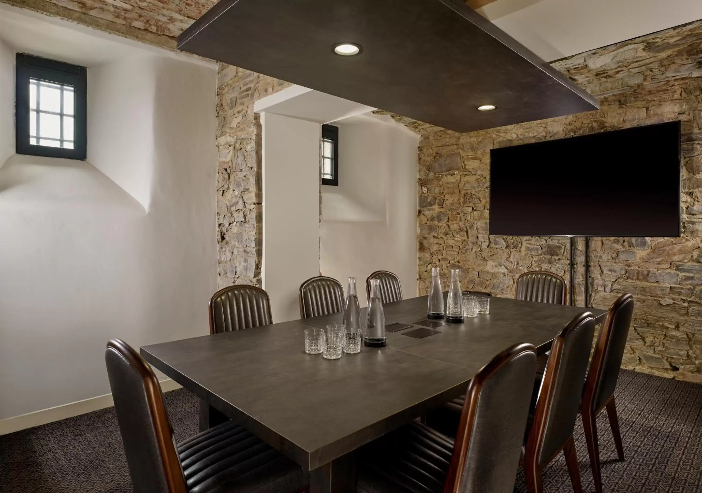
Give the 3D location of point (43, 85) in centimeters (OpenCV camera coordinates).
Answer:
(-218, -114, 310)

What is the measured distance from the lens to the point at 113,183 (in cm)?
329

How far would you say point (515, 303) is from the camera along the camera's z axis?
287cm

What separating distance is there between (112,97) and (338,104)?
1.73 m

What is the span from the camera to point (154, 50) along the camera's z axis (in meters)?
3.27

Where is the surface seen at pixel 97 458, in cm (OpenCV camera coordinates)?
(-138, 116, 239)

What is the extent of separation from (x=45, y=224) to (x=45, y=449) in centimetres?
137

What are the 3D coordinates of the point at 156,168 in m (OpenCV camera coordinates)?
(-1.47, -0.59, 3.30)

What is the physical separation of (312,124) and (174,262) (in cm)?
154

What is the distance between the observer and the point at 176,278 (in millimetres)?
3422

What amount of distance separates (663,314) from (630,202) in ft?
3.24

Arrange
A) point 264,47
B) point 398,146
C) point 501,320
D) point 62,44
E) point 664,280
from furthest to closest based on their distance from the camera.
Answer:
point 398,146 > point 664,280 > point 62,44 > point 501,320 > point 264,47

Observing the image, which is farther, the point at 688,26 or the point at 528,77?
the point at 688,26

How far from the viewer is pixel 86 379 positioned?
300 cm

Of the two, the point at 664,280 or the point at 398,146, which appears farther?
the point at 398,146

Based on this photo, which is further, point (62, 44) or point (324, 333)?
point (62, 44)

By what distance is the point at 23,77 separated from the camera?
2.99 meters

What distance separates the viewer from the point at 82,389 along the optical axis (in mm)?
2986

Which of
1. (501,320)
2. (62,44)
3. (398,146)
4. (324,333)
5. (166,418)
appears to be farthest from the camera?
(398,146)

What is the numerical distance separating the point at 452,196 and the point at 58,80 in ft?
12.5

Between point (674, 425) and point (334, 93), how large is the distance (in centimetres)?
294

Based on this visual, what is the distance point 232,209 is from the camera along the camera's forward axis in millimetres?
3498

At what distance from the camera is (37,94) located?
3061mm
